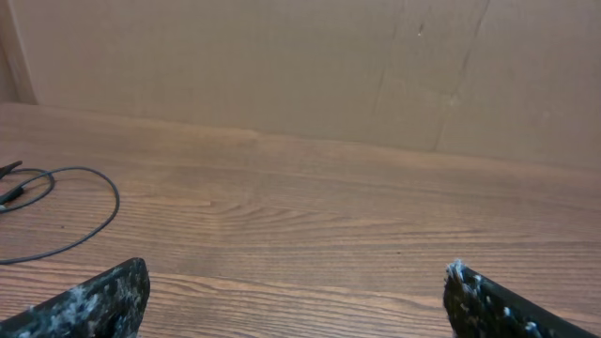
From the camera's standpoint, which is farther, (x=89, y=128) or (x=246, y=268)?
(x=89, y=128)

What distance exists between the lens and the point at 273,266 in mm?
318

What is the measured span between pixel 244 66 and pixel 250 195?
0.868ft

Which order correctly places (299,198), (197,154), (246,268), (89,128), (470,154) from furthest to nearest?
(470,154)
(89,128)
(197,154)
(299,198)
(246,268)

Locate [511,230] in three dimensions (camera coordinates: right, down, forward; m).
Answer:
(0.294, 0.085, 0.423)

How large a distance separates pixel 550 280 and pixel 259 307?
333 millimetres

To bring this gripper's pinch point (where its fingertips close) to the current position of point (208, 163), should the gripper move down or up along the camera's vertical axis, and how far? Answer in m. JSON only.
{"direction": "up", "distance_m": 0.043}

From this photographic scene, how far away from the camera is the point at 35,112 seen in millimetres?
571

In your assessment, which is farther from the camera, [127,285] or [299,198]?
[299,198]

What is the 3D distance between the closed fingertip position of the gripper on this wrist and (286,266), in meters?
0.235

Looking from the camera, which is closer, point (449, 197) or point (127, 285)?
point (127, 285)

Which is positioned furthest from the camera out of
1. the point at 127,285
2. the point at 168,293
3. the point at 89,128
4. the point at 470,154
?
the point at 470,154

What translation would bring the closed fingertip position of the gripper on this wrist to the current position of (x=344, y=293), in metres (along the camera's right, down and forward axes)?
(0.043, 0.088, 0.204)

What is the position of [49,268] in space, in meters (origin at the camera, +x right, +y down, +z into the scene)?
(-0.236, 0.092, 0.282)

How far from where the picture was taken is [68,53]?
21.49 inches

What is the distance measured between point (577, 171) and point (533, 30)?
322 mm

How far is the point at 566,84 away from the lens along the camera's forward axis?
0.573 meters

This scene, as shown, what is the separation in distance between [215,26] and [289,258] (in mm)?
419

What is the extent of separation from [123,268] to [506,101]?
0.695 metres

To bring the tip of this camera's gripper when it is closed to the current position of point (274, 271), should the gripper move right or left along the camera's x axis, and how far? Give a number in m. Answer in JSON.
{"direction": "left", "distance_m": 0.026}

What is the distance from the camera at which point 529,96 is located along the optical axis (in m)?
0.583

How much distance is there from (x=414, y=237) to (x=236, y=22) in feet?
1.466

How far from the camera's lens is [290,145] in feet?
1.893

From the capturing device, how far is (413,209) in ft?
1.444

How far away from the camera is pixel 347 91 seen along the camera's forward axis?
58.0 cm

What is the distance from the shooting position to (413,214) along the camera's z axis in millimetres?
428

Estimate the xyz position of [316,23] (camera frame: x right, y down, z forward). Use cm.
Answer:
(2.7, -25.2, 52.5)
